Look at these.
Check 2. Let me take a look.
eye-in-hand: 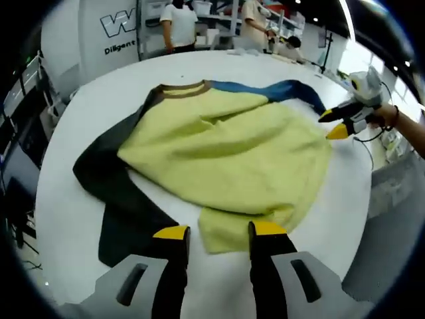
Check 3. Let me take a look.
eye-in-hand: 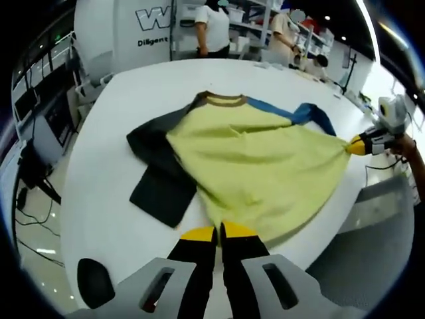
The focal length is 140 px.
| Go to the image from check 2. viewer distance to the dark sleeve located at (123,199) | 0.126 m |
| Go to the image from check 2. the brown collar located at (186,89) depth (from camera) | 0.304 m |
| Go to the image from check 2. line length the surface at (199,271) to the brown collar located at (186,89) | 0.343 m |
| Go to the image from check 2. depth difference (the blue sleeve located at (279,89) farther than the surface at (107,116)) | 0.082 m |
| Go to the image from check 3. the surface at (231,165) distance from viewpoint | 0.230 m |
